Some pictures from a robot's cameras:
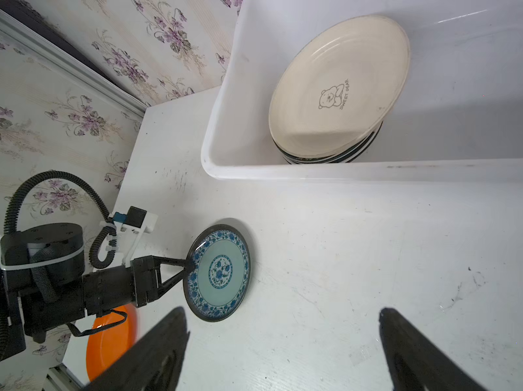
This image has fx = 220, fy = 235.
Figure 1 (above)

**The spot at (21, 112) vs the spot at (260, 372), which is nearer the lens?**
spot at (260, 372)

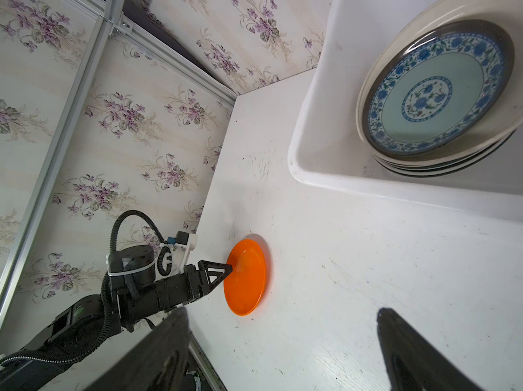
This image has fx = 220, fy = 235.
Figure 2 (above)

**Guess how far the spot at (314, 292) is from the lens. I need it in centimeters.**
37.0

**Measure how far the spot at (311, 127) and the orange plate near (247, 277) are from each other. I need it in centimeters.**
35.5

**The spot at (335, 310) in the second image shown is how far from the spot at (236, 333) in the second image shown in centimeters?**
25.8

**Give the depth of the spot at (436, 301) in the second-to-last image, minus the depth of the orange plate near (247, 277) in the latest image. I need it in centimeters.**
-27.6

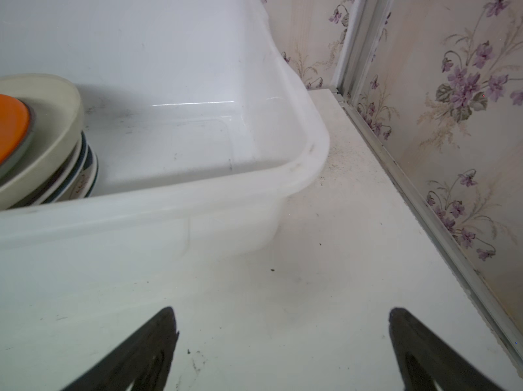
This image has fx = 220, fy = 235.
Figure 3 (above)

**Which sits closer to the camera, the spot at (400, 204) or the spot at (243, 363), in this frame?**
spot at (243, 363)

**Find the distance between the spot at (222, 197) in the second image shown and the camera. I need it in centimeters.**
69.7

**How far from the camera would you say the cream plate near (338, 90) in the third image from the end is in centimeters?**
29.9

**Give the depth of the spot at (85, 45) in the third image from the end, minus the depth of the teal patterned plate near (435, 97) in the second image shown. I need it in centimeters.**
40.4

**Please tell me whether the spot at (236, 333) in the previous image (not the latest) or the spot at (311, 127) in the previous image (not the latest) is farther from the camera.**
spot at (236, 333) in the previous image (not the latest)

